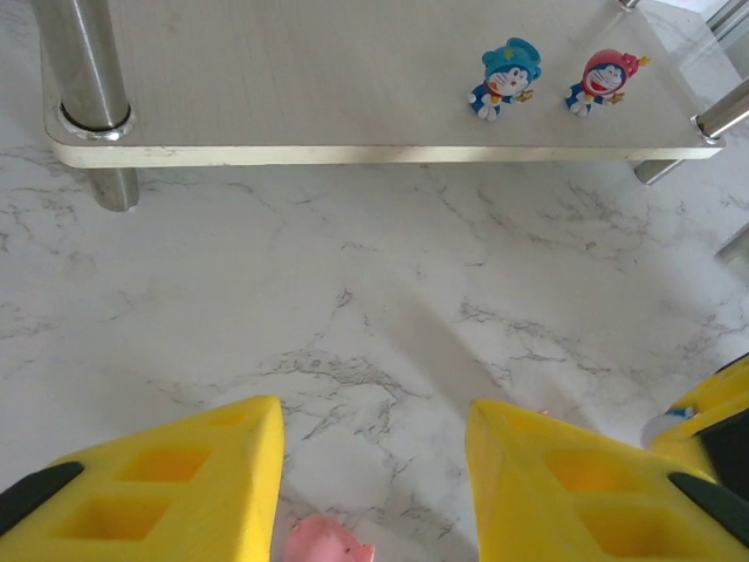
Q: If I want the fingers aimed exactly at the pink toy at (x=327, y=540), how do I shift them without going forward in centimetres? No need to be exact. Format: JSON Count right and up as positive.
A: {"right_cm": -2, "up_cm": -13}
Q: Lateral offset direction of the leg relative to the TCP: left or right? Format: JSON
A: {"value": "left"}
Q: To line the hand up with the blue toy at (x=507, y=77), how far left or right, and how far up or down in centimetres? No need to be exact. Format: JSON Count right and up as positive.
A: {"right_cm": 7, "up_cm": 4}
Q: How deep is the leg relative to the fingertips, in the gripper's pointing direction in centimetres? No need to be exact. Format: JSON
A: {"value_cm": 12}
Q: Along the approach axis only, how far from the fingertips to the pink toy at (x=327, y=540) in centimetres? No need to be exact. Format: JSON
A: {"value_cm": 5}
